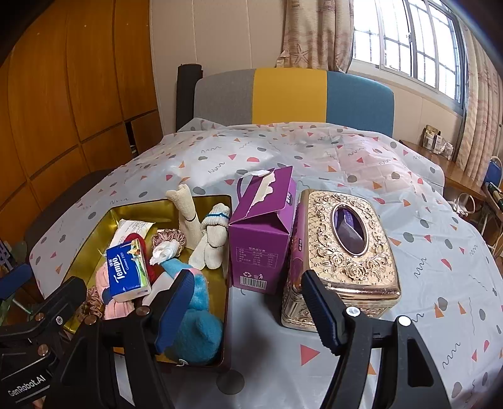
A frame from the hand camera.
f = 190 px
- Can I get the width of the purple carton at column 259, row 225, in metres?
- ~0.059 m
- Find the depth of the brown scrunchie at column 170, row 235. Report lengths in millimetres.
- ~272 mm
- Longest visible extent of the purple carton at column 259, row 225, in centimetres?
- ~15.2 cm
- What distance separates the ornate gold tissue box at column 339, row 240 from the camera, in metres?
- ~0.182 m
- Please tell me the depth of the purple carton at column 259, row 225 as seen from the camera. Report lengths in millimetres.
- ~183 mm
